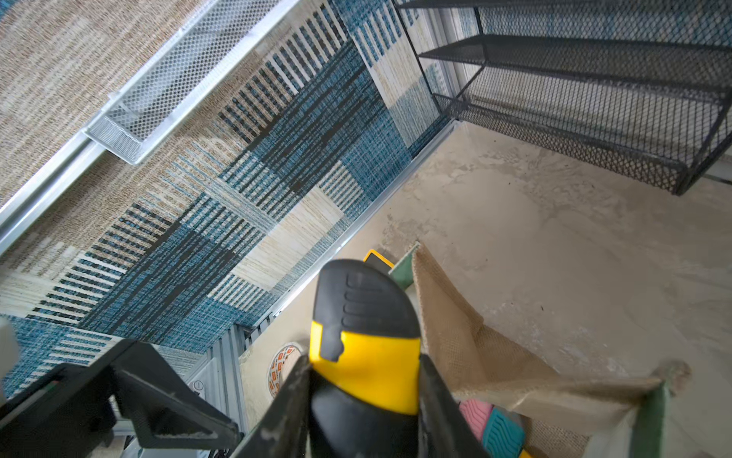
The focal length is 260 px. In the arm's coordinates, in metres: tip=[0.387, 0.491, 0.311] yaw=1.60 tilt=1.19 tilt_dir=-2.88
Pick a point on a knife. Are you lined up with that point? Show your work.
Knife: pixel (364, 348)
Going straight down, the gripper lands at: (363, 373)
Error right in the picture ≈ 0.013 m
Error up in the picture ≈ 0.002 m
Picture right, in the arm's axes = (cos(yaw), sin(yaw)) = (cos(1.60), sin(1.60)) = (-0.029, 1.000)
Picture up, in the arm's axes = (-sin(yaw), cos(yaw)) = (-1.000, -0.029)
Move = error right × picture right + error up × picture up = 0.013 × (-0.029, 1.000) + 0.002 × (-1.000, -0.029) = (-0.002, 0.013) m
Target = tip + move = (0.387, 0.491) + (-0.002, 0.013) = (0.385, 0.504) m
Distance to move = √((-0.002)² + 0.013²) = 0.013 m
Lined up (within 0.02 m)? 0.013 < 0.02, so yes
